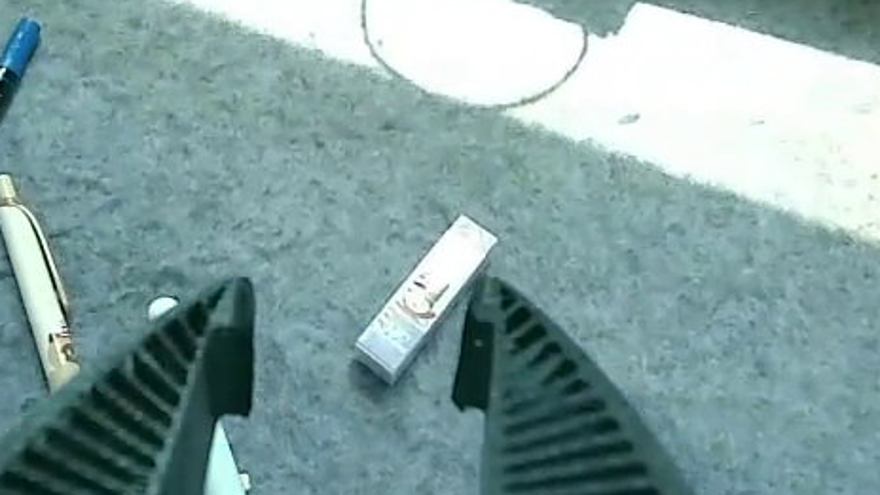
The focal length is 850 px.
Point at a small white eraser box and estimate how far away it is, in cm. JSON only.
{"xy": [423, 296], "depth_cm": 27.8}
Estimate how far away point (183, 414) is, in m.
0.101
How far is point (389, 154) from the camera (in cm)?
32.4
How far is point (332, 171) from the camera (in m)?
0.320
